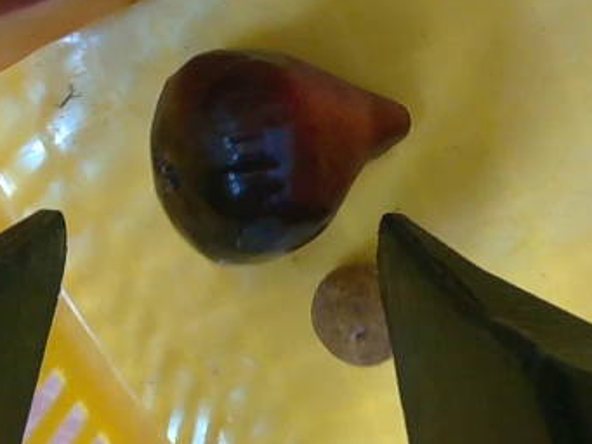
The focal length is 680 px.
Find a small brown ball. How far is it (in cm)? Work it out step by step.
Position in the image: (351, 314)
Edge pixels: (338, 267), (358, 366)
Apparent span = sqrt((358 - 338)^2 + (366 - 267)^2) = 101 px
Physical span ≈ 2.6 cm
Depth = focal length * physical span / apparent span = 680 * 2.6 / 101 = 17.5 cm
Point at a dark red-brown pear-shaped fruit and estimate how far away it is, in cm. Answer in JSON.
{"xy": [254, 153], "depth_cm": 13.7}
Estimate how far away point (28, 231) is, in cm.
13.1
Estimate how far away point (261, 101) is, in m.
0.138
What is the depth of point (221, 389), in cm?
21.7
